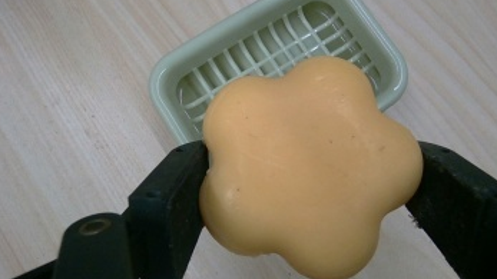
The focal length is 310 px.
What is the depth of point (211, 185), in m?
0.077
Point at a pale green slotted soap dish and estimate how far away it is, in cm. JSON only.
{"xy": [311, 20], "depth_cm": 18.1}
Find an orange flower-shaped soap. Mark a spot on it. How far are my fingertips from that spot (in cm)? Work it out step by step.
Where the fingertips would meet: pixel (304, 159), depth ≈ 11.2 cm
Orange flower-shaped soap: pixel (315, 169), depth ≈ 7.5 cm
Ahead = object depth − fingertip depth = 7.5 − 11.2 = -3.7 cm
Right of the fingertips ≈ 0.0 cm
Down from the fingertips ≈ 0.0 cm
Straight-line distance = √(ahead² + right² + down²) = √((-3.7)² + 0.0² + 0.0²) = 3.7 cm
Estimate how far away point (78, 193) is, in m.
0.178
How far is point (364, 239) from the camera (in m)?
0.073
